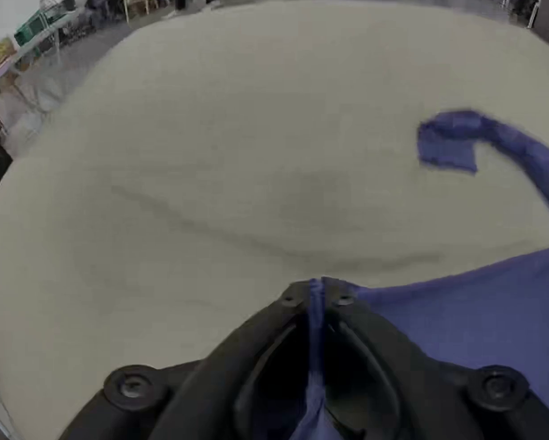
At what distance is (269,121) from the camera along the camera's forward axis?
1.236ft

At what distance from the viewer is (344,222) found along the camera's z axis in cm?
27.5

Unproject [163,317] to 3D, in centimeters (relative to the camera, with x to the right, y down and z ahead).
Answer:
(-12.2, 10.9, 25.5)

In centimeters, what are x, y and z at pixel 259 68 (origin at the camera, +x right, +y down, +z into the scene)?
(-4.1, -31.8, 47.2)

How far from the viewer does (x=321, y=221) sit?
0.922 feet

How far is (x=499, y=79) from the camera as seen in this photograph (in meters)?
0.357

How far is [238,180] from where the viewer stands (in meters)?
0.328

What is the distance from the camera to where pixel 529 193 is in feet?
0.769

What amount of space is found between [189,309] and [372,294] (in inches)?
7.32

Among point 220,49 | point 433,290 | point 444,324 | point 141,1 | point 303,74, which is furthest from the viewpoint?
point 141,1

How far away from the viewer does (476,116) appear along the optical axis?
0.283 m

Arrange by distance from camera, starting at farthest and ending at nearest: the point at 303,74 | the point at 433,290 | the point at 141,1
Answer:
the point at 141,1
the point at 303,74
the point at 433,290

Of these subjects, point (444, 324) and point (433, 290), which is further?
point (433, 290)

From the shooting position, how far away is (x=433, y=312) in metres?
0.169

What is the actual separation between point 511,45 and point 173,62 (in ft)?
3.618

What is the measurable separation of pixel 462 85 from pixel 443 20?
50.4cm

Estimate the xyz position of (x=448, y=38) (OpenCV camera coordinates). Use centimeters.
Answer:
(48.8, -50.1, 47.0)

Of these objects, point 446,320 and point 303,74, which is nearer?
point 446,320

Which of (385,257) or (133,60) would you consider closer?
(385,257)

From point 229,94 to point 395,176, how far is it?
33.5 cm

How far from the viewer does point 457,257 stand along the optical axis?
0.229m

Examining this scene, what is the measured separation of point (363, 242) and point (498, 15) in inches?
195.15

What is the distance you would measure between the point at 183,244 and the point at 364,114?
321 millimetres
